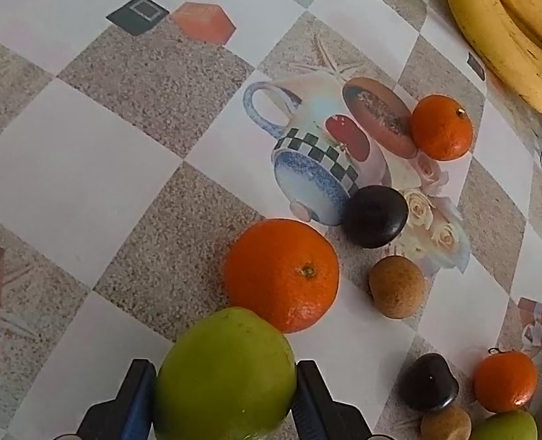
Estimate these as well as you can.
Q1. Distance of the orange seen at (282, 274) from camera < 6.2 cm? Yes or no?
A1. no

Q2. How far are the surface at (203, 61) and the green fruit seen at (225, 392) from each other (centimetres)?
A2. 13.8 cm

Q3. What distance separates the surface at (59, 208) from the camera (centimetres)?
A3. 12.6 cm

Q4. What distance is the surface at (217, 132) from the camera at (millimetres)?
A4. 160 mm

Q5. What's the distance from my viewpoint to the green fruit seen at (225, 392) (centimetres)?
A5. 9.1 cm

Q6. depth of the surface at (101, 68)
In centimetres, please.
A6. 14.7 cm

